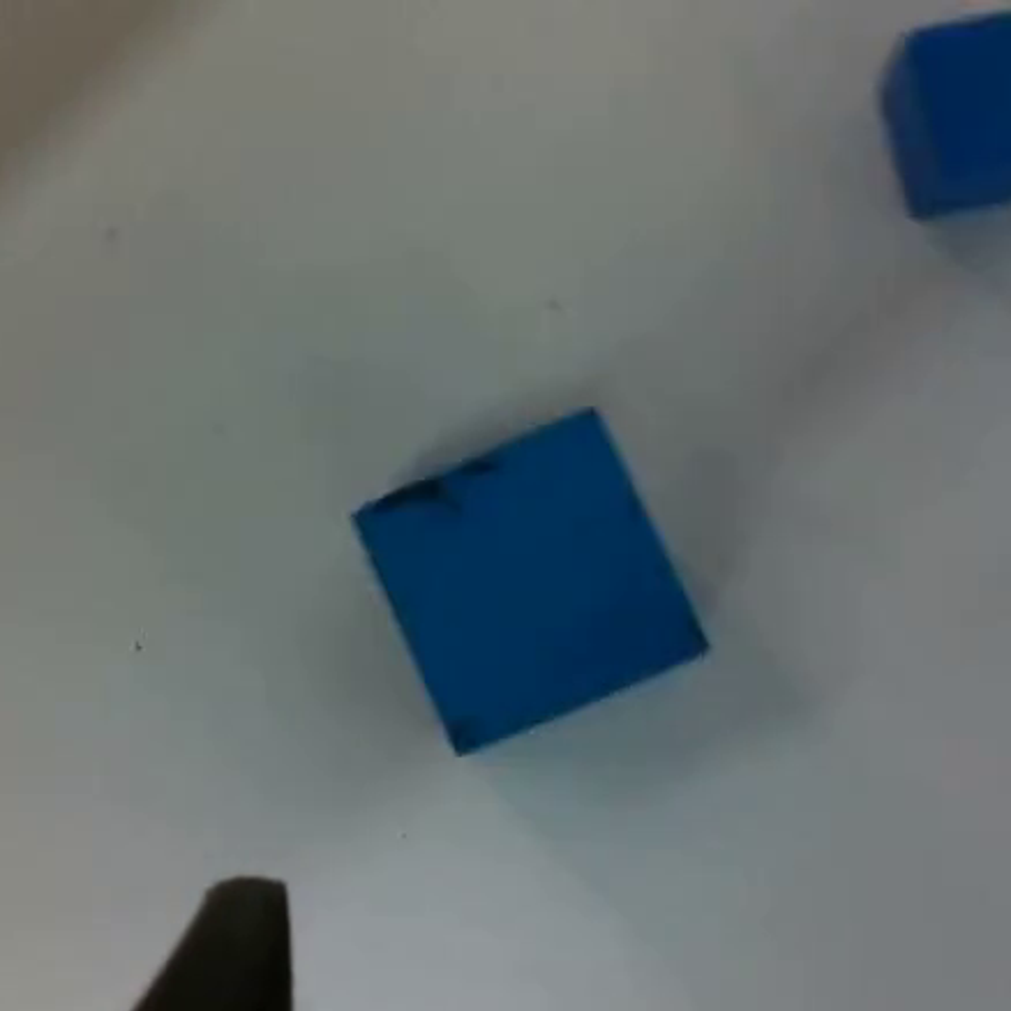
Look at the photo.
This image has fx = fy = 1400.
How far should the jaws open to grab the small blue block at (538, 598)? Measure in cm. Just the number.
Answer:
4.9
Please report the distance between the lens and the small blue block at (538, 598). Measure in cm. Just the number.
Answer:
25.7
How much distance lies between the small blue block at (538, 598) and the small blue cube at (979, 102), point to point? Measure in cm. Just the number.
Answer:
13.5
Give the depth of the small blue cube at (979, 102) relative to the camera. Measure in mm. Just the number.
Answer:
281
